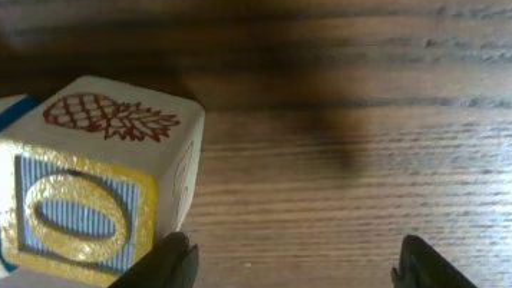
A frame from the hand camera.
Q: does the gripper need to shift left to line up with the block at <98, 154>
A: Yes
